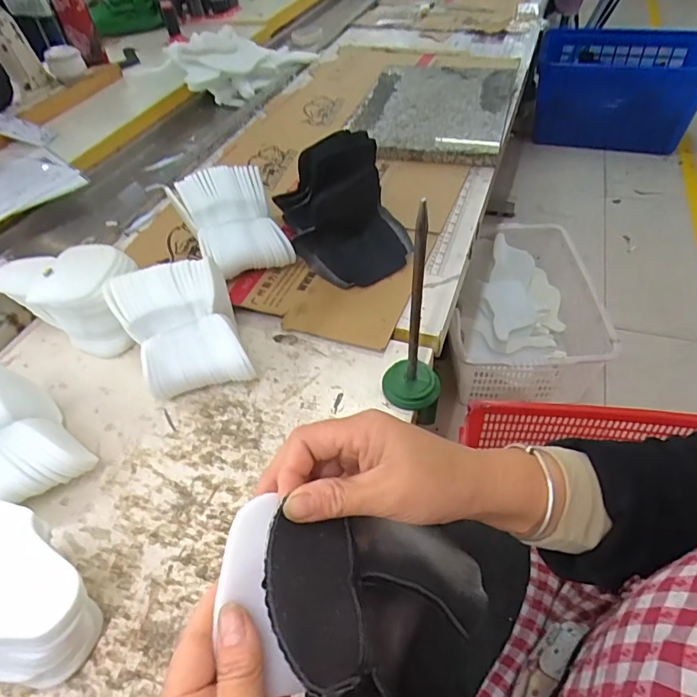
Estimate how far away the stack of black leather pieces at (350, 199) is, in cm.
66.6
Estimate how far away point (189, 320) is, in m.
0.48
